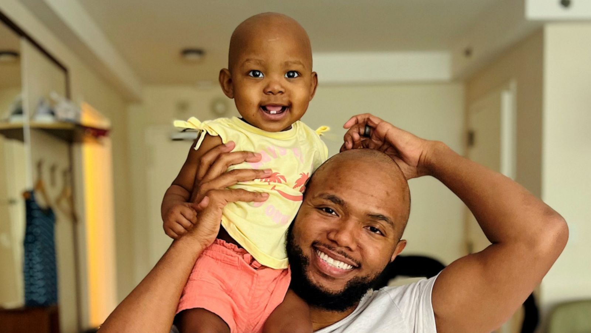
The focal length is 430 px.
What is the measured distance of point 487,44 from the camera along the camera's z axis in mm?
3289

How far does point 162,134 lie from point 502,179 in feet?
15.6

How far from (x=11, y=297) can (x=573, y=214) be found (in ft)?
10.4

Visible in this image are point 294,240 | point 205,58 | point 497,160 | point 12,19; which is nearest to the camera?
point 294,240

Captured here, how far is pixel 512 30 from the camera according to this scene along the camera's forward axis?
2.82m

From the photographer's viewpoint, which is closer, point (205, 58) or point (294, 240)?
point (294, 240)

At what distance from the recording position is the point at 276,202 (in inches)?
42.4

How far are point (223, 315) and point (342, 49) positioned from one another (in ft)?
11.1

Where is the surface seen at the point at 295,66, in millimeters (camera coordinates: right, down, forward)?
(0, -246, 1066)

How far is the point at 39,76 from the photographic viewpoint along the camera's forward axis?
97.8 inches

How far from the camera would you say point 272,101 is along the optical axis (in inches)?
41.3

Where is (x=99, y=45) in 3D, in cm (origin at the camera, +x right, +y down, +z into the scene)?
(-146, -90, 322)

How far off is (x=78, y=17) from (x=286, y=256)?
240 centimetres

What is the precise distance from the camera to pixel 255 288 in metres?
1.00

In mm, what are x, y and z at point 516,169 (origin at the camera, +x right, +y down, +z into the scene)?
(1585, 20, 3096)

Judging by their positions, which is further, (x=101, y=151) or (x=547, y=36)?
(x=101, y=151)

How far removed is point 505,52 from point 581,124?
897 millimetres

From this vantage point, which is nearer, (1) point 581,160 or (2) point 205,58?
(1) point 581,160

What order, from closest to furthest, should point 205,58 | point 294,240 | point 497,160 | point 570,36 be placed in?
point 294,240, point 570,36, point 497,160, point 205,58

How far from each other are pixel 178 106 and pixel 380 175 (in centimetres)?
454

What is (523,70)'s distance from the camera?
3.00 meters

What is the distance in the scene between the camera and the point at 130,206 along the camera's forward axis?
5.22 m

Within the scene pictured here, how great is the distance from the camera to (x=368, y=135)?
1.32 metres
